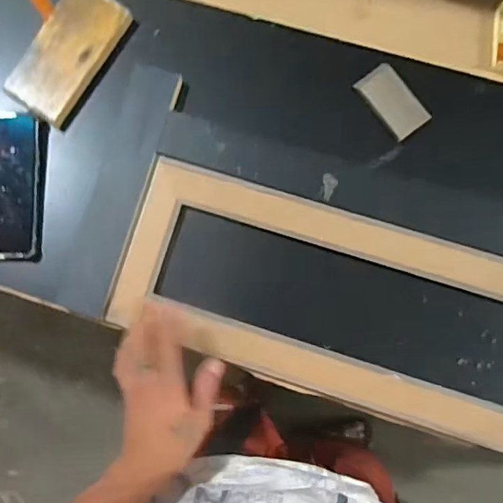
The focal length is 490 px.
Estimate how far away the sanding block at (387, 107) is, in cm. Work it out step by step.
Endpoints: (368, 73), (415, 131)
Physical size ≈ 8.2 cm
Size in pixels = √((415 - 368)² + (131 - 73)²) = 75 px
Distance from the camera = focal length · physical size / size in pixels = 490 · 8.2 / 75 = 53.6 cm
